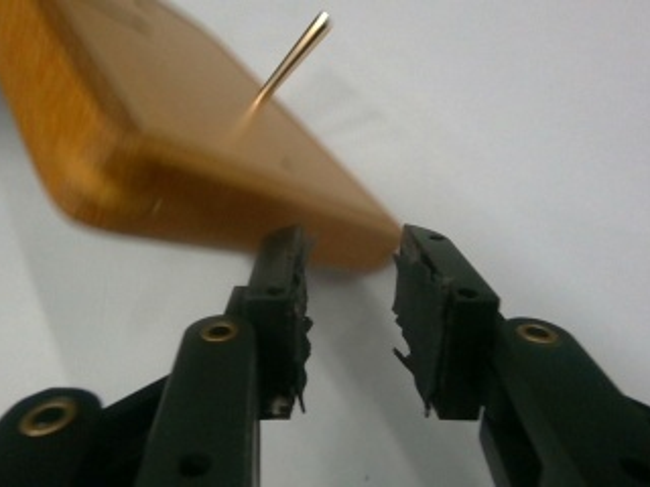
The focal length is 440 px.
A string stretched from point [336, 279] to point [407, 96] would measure 10.7 centimetres.
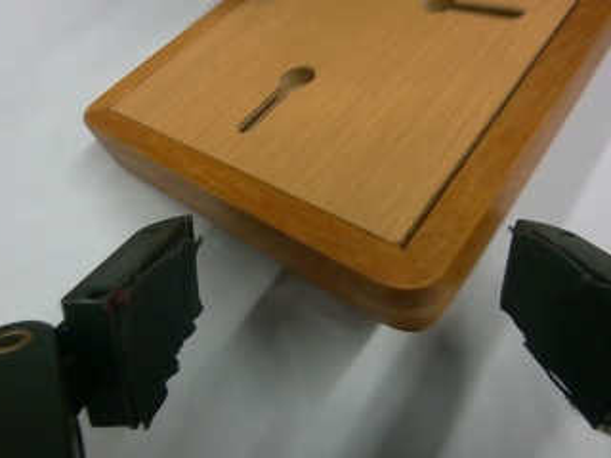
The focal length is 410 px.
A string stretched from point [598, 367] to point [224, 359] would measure 8.2 centimetres.
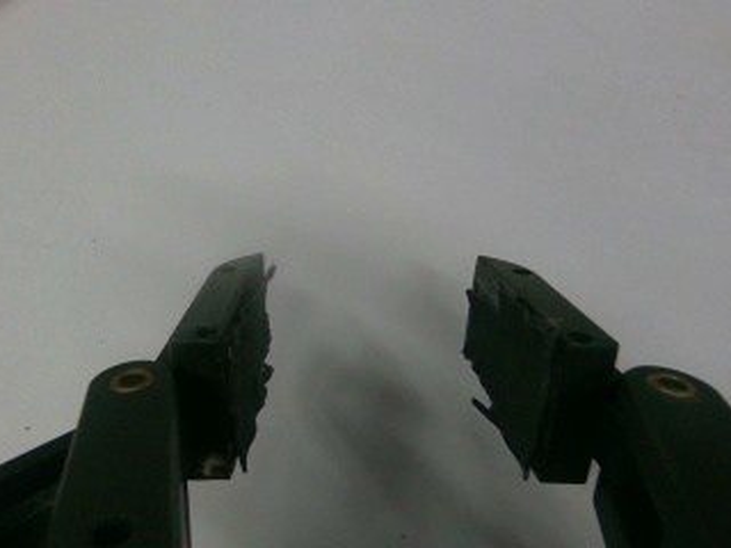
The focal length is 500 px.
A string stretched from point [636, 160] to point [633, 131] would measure 1.4 centimetres.
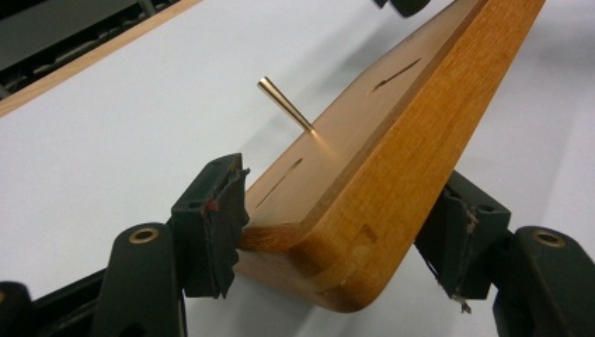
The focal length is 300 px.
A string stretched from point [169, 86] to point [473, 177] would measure 25.7 centimetres.
